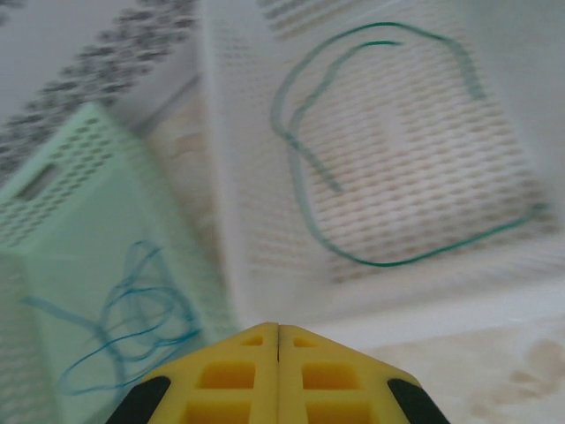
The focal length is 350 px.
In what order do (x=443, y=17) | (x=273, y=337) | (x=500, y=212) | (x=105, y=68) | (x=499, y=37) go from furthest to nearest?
(x=105, y=68) → (x=443, y=17) → (x=499, y=37) → (x=500, y=212) → (x=273, y=337)

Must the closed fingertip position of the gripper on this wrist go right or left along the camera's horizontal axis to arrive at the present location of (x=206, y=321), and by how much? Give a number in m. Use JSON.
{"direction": "left", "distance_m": 0.052}

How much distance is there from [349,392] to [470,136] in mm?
289

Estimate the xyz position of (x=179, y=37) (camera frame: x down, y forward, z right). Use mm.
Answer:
(-215, 417, -117)

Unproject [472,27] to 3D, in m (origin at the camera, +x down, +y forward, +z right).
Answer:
(-0.171, 0.314, 0.179)

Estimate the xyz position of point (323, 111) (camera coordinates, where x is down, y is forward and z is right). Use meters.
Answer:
(-0.104, 0.350, 0.047)

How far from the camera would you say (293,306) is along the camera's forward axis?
24.3 cm

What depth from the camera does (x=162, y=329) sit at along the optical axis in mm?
356

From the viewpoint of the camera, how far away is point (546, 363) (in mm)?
234

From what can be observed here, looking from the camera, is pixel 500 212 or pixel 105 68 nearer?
pixel 500 212

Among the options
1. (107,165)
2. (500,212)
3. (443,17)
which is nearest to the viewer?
(500,212)

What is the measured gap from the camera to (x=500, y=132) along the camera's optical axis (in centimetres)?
28.0

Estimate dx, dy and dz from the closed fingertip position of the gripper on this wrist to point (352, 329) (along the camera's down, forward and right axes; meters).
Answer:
(0.028, 0.095, 0.041)

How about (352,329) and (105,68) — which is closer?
(352,329)

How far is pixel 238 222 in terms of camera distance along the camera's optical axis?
239 millimetres

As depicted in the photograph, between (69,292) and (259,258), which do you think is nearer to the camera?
(259,258)

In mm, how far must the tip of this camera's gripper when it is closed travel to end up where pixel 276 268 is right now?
160

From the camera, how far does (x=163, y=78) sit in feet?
1.46

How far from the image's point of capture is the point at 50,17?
0.34 m

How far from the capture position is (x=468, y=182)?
0.916 feet

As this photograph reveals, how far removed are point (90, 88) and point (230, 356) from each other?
439 millimetres

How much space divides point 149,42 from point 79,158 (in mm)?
162

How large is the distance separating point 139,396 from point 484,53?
364 mm

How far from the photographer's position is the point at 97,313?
15.60 inches

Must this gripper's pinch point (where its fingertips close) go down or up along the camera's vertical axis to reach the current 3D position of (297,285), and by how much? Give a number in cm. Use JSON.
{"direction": "down", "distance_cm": 2.1}

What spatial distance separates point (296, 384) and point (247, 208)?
19.6cm

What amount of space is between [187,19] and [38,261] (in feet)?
1.20
